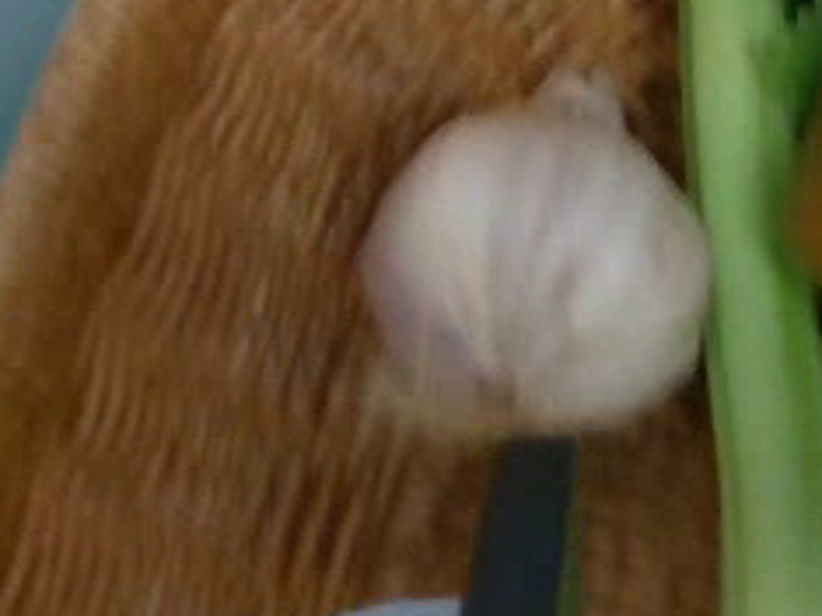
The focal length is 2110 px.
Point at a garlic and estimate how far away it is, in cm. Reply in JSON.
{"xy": [533, 264], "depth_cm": 29.4}
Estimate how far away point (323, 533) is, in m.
0.320
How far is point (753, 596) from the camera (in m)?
0.302
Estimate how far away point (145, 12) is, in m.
0.274
